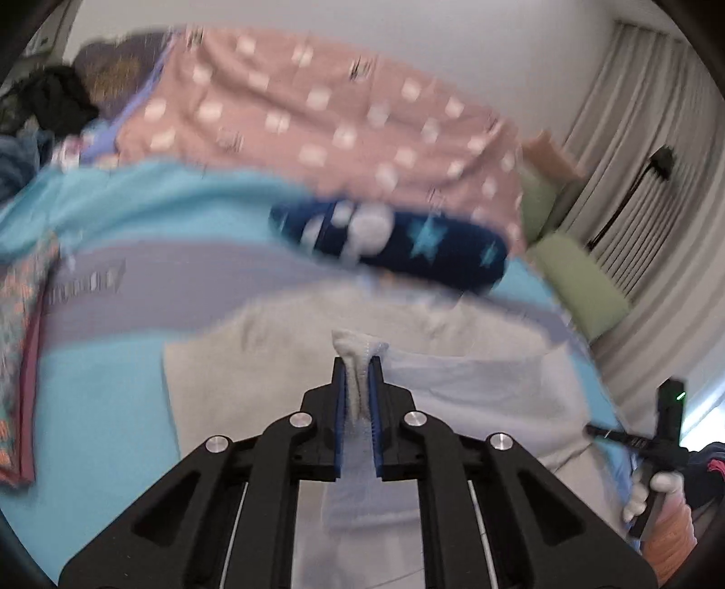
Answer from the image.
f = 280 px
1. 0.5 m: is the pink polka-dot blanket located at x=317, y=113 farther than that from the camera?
Yes
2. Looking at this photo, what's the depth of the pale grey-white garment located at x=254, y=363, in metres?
0.178
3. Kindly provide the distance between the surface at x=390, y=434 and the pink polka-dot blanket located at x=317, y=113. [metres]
0.848
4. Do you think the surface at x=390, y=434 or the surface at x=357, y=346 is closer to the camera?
surface at x=390, y=434
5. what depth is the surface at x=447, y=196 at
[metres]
0.815
